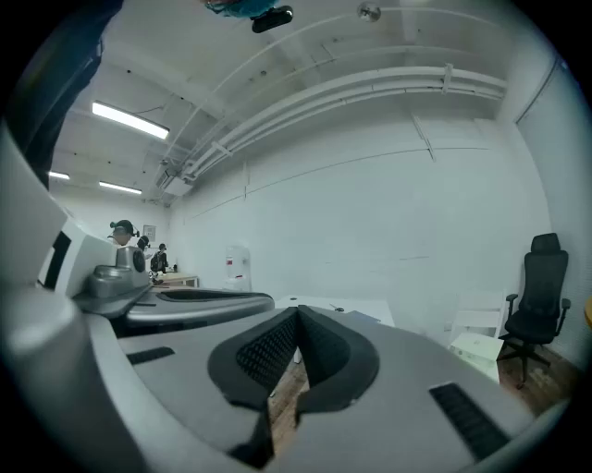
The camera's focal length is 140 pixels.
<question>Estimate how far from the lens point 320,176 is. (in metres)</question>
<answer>Maybe 1.550 m.</answer>
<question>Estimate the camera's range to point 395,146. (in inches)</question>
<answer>46.5 in or so.</answer>
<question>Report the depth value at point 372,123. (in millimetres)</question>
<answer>It's roughly 1298 mm from the lens.</answer>
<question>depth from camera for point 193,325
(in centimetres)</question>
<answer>Around 6.0 cm.</answer>
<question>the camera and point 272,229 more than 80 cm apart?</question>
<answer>Yep.</answer>
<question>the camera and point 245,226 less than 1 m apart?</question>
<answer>Nope.</answer>
